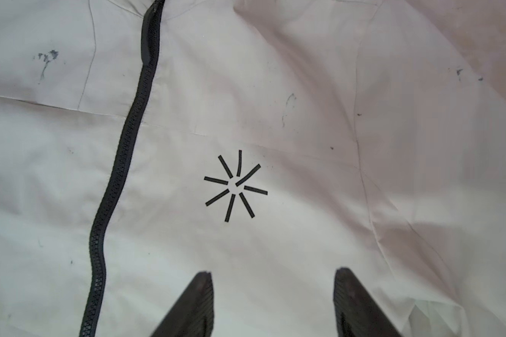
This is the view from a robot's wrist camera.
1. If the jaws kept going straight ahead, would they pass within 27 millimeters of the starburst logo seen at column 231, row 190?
Nope
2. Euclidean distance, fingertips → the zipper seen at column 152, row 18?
245 millimeters
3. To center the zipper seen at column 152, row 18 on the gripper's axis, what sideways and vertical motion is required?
112 millimeters left; 83 millimeters up
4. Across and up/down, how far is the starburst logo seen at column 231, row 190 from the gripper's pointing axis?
31 millimeters left; 29 millimeters down
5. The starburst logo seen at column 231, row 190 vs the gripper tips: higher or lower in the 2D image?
Higher
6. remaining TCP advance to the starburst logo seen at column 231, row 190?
102 millimeters
